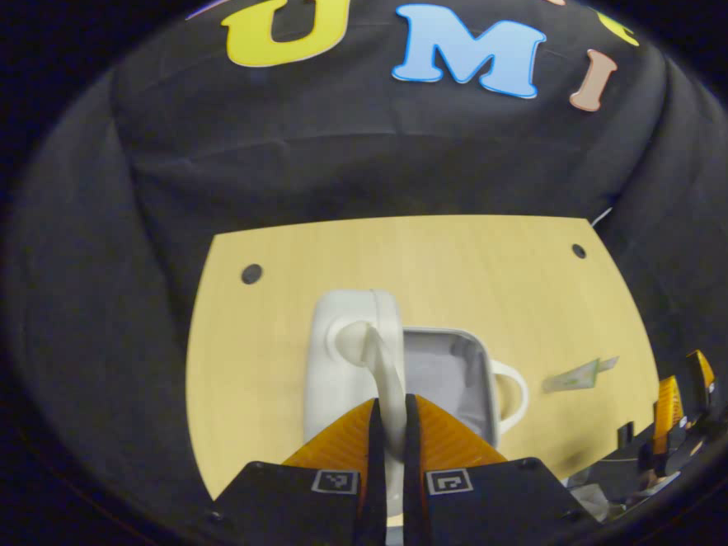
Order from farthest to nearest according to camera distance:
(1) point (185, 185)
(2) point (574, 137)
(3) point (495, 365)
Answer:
(1) point (185, 185)
(2) point (574, 137)
(3) point (495, 365)

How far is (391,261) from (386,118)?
0.443m

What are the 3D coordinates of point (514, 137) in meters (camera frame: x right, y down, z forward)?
(0.430, -0.468, 0.591)

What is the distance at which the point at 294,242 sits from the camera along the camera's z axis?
2.197 ft

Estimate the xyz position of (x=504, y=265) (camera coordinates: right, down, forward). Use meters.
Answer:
(0.355, -0.025, 0.602)

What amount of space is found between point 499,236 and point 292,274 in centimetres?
56.3

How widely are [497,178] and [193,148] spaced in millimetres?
1012

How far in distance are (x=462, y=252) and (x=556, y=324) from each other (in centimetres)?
31.8

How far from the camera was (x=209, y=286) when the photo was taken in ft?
1.949

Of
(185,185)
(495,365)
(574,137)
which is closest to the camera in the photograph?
(495,365)

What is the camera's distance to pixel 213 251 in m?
0.666

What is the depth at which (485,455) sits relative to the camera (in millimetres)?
69

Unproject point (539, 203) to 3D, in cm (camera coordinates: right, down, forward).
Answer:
(63.4, -30.1, 78.1)

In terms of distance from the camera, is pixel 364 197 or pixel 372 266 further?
pixel 364 197

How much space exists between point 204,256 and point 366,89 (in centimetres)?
103.8

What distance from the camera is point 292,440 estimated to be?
15.19 inches

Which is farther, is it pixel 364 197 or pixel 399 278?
pixel 364 197

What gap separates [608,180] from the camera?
61.3cm

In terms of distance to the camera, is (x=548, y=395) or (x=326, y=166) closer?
(x=548, y=395)

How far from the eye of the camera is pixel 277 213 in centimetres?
88.5

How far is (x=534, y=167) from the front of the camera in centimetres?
66.7

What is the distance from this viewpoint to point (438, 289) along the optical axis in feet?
1.869

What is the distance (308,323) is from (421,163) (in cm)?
59.1
